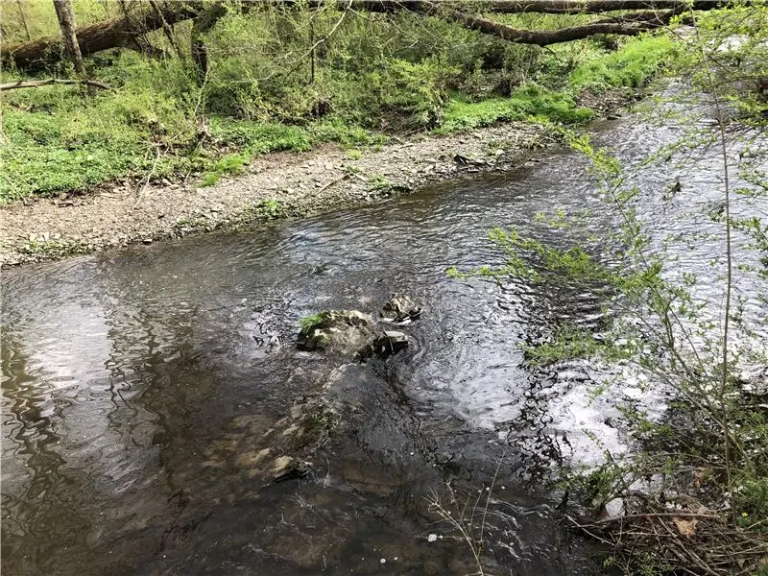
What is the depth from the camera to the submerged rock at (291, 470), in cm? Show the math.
Edges: (271, 471), (311, 464)
Physical size parallel to the image plane ≈ 40.4 cm
Apparent size = √((311 − 271)² + (471 − 464)²) = 41 px
Focal length ≈ 480 px
Depth = focal length × physical size ÷ apparent size = 480 × 40.4 ÷ 41 = 473.0 cm
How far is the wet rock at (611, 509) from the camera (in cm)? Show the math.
Edges: (601, 511), (624, 511)
Physical size parallel to the image plane ≈ 19.8 cm
Apparent size = 624 − 601 = 23 px
Depth = focal length × physical size ÷ apparent size = 480 × 19.8 ÷ 23 = 413.2 cm
